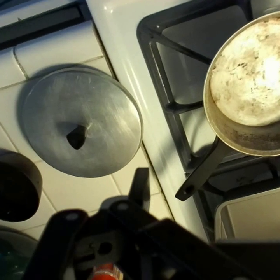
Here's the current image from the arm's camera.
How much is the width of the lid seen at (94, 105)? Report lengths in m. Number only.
0.155
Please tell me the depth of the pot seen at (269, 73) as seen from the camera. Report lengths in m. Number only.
0.350
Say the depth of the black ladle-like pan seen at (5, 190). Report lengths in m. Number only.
0.406
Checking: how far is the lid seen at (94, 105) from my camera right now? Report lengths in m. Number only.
0.360
